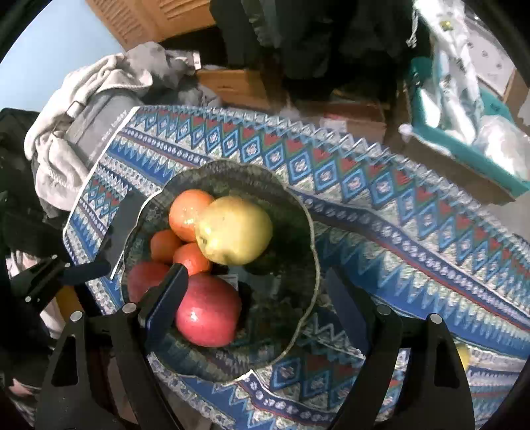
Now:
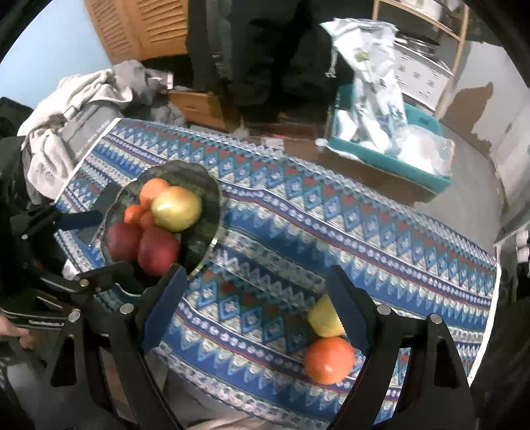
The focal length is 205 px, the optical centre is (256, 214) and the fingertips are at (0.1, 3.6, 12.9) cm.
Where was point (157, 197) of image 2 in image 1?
[199, 216]
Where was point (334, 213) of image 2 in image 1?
[448, 241]
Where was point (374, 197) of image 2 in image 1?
[485, 218]
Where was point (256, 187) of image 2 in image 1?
[354, 203]
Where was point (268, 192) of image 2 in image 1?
[375, 216]
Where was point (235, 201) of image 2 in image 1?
[323, 226]
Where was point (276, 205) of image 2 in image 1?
[387, 235]
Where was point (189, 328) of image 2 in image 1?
[259, 409]
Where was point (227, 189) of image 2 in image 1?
[307, 205]
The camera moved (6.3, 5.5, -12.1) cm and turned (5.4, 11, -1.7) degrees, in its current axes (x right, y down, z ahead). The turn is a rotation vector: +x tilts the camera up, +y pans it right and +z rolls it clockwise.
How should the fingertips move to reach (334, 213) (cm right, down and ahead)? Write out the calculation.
Same point in image 1: (448, 241)
Lens distortion: too large to triangulate
Estimated depth ≈ 31.3 cm
Right of the camera ≈ 12.5 cm
Down from the camera ≈ -0.1 cm
From the fingertips = (right, down, depth) - fingertips = (12.5, -0.1, 31.3) - (0.1, 3.6, 12.9) = (12.4, -3.7, 18.4) cm
Is that point where the fingertips would close? no
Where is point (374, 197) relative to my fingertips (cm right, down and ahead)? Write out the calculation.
Same point in image 1: (485, 218)
Lens distortion: too large to triangulate
Estimated depth ≈ 30.0 cm
Right of the camera ≈ 19.6 cm
Down from the camera ≈ -2.8 cm
From the fingertips = (right, down, depth) - fingertips = (19.6, -2.8, 30.0) - (0.1, 3.6, 12.9) = (19.5, -6.4, 17.1) cm
Is that point where the fingertips would close? no
